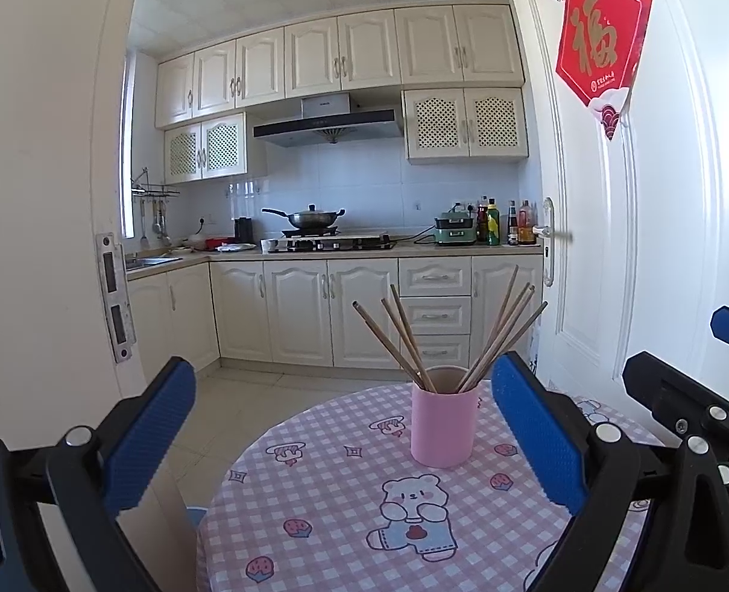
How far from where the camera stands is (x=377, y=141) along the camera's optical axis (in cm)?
239.3

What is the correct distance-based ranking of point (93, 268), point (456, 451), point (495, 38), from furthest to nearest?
point (495, 38) → point (456, 451) → point (93, 268)

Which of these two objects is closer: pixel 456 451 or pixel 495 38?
pixel 456 451

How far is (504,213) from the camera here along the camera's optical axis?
2.11m

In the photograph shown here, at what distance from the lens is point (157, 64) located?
213.9cm

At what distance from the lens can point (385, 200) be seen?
247.8 centimetres

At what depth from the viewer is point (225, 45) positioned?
203.3cm

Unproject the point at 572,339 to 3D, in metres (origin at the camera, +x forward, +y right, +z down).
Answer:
(0.856, 0.538, 0.127)

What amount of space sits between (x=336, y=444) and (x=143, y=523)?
0.921ft

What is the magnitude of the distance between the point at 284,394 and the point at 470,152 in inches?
70.18

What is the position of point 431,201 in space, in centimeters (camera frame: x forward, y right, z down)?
(242.2, 45.4, -62.9)

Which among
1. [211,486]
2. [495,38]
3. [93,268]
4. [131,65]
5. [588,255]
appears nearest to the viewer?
[93,268]

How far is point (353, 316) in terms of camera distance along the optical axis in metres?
2.15

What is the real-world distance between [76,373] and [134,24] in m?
2.48

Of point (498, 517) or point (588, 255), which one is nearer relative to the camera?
point (498, 517)

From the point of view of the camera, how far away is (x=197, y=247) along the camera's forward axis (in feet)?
8.60

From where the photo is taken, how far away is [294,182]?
8.432ft

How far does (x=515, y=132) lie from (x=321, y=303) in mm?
1553

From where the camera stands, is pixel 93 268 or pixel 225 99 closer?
pixel 93 268

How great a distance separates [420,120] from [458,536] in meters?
2.18

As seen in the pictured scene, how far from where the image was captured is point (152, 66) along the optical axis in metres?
2.10

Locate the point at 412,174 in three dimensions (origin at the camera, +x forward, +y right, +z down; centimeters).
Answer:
(240.3, 33.1, -81.3)

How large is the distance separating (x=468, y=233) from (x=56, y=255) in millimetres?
2029
